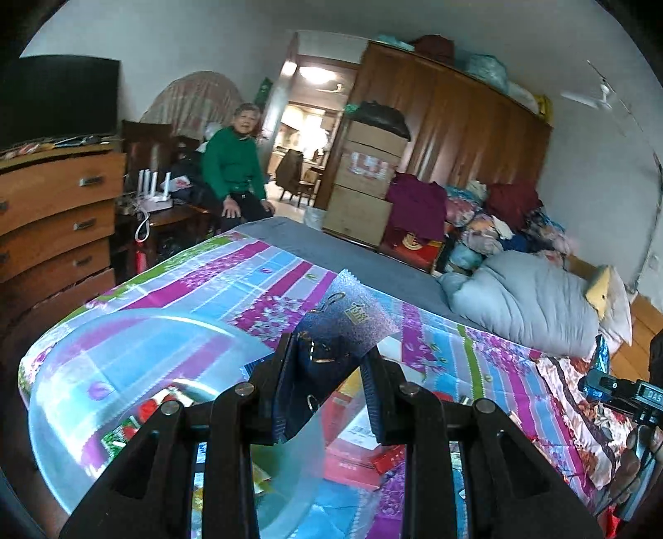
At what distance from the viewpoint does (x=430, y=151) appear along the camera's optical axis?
1859 mm

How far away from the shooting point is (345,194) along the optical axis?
1.728 m

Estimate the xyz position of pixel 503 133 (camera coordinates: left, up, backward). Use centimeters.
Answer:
(-156.2, 129.1, -163.1)

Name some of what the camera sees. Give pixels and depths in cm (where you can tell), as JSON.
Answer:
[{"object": "dark blue glittery snack packet", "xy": [348, 315], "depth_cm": 10.9}, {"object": "clear plastic tub", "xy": [124, 353]}, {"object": "green sweater", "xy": [232, 166], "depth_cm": 148.9}, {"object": "grey duvet", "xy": [531, 307], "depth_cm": 86.8}, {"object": "flowered bedspread", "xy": [257, 270], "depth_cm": 79.0}, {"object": "wooden dresser", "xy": [54, 207]}]

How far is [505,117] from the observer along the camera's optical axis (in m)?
1.570

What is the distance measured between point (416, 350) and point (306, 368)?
663 mm

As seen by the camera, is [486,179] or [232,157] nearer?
[232,157]

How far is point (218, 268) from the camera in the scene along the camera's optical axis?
709 millimetres

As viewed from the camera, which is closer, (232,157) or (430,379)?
(430,379)

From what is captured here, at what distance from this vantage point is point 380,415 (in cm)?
6.9

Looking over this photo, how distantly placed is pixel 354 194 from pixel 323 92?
2395 mm

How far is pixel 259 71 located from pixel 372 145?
157.9cm

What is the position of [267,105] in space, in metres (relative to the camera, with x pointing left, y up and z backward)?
(0.581, 1.566, -1.912)

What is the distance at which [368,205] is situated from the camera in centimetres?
170.5

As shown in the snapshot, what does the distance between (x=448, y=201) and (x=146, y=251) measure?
197.5cm

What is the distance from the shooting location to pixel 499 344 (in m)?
0.831

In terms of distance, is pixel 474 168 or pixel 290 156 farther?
pixel 290 156

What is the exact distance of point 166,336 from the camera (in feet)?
1.359
